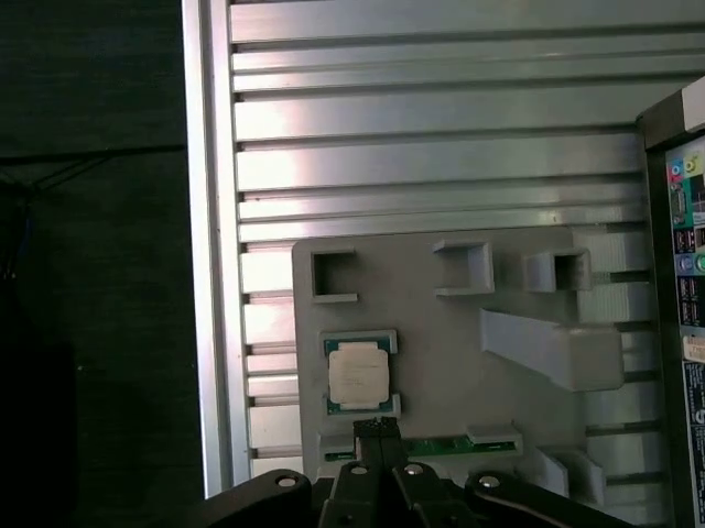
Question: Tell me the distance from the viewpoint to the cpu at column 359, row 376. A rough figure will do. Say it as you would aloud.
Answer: Thirty-two centimetres.

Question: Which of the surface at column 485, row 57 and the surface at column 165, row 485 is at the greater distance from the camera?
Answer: The surface at column 165, row 485.

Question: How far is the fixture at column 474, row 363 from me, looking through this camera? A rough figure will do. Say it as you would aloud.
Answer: Thirty-three centimetres.

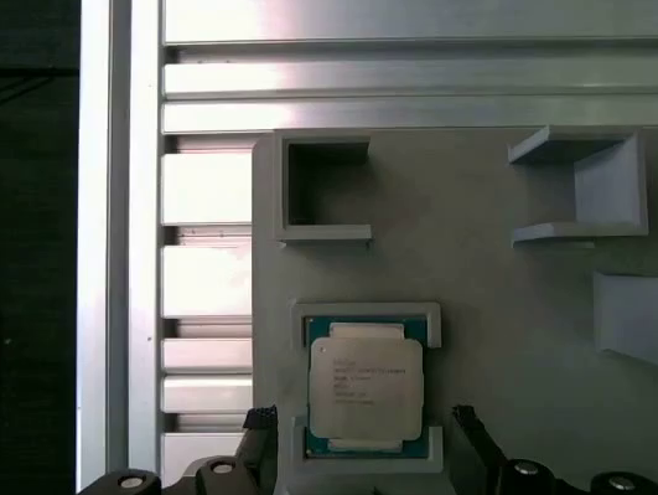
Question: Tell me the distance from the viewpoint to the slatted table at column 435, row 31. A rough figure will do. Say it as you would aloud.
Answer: Twenty-one centimetres.

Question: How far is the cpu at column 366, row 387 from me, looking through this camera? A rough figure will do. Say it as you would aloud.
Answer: Nineteen centimetres.

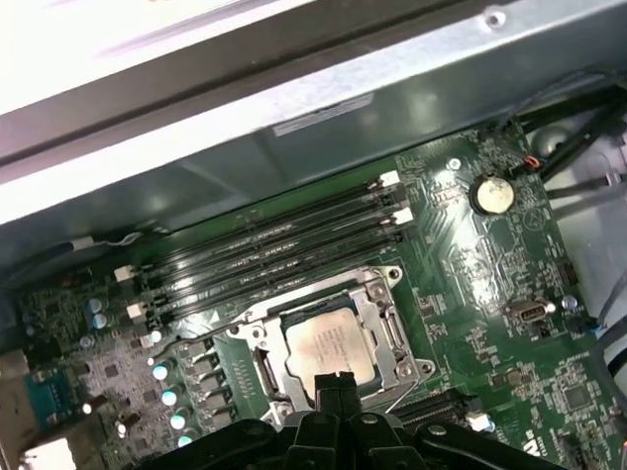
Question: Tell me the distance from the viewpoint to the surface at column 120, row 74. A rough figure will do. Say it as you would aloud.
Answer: Seven centimetres.

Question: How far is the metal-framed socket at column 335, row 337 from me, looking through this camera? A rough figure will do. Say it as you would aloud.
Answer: Twenty-one centimetres.

